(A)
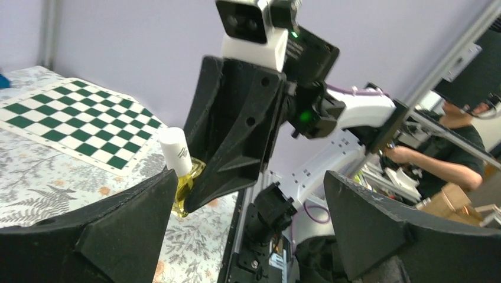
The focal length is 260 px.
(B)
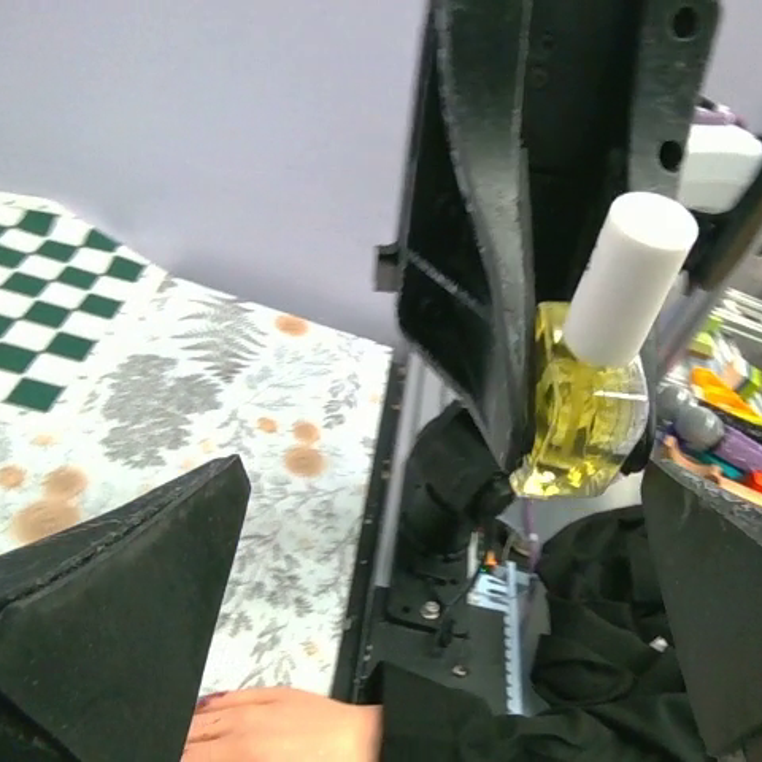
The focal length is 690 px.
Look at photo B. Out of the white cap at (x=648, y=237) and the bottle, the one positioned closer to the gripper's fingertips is the bottle.
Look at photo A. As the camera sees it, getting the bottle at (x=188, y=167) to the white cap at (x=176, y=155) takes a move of 0.5cm left, 0.9cm up and 1.3cm back.
